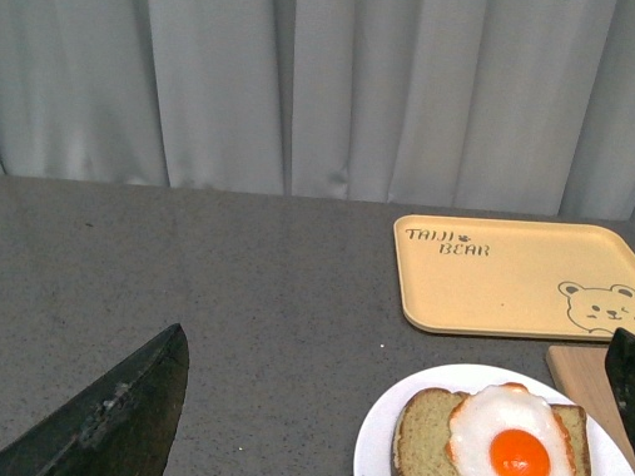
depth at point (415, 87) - 638 mm
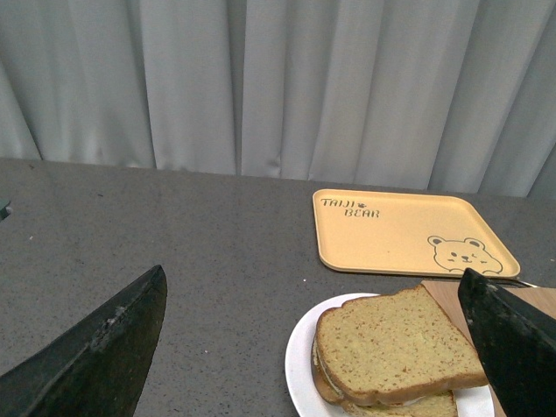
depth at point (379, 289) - 488 mm
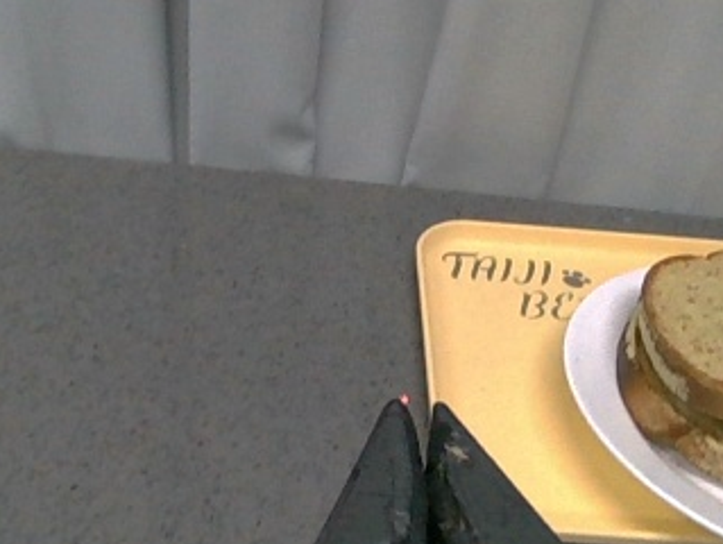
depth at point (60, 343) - 455 mm
